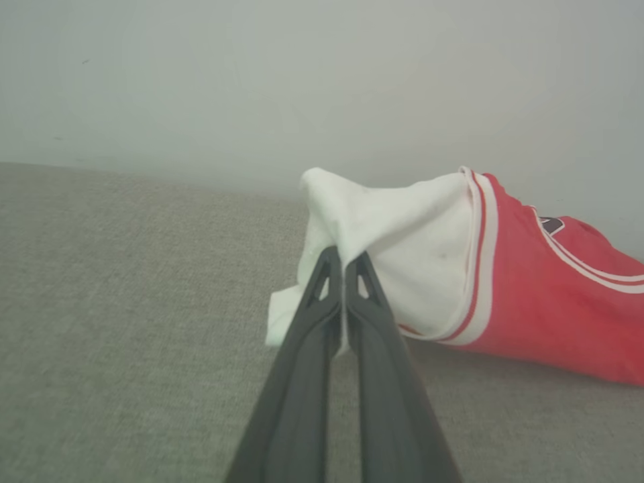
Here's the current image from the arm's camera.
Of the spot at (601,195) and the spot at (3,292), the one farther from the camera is the spot at (601,195).
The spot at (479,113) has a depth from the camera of 15.8 inches.
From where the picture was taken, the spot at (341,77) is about 15.3 inches away.
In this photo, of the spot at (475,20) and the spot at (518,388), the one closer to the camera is the spot at (518,388).
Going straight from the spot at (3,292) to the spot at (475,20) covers 18.5 inches.
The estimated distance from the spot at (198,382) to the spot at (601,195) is 23.4 inches.
